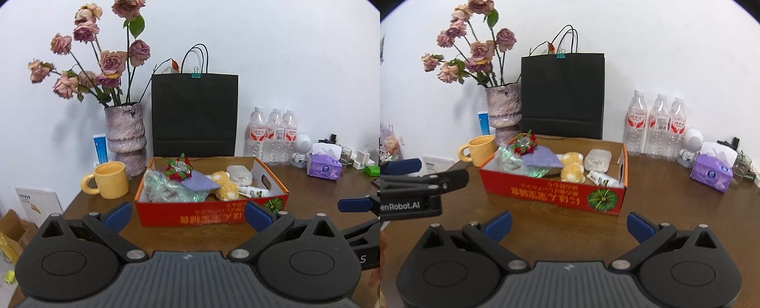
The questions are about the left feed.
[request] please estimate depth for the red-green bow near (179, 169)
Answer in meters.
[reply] 0.390 meters
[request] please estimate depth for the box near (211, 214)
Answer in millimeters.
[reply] 345 millimeters
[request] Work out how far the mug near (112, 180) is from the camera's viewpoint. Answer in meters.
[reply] 0.435 meters
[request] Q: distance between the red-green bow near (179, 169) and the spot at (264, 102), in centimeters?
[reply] 44.0 centimeters
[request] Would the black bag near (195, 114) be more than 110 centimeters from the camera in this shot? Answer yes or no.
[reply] No
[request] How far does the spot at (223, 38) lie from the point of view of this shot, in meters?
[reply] 0.511 meters
